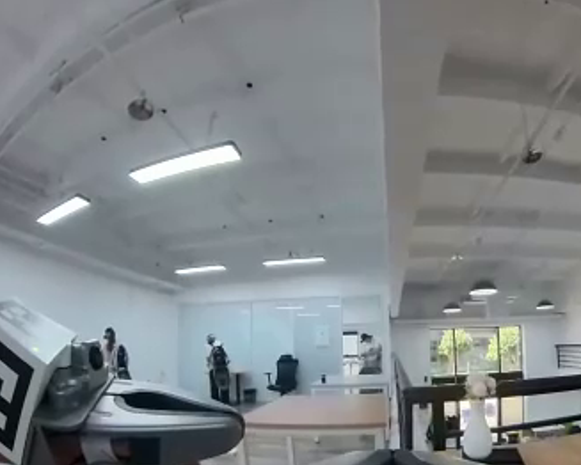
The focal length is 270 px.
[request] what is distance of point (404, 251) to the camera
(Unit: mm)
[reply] around 2423mm
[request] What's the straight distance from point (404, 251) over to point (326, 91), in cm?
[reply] around 184.0cm
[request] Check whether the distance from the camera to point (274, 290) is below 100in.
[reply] nope
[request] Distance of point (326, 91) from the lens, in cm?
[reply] around 282.6cm
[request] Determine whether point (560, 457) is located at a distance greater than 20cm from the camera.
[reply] yep
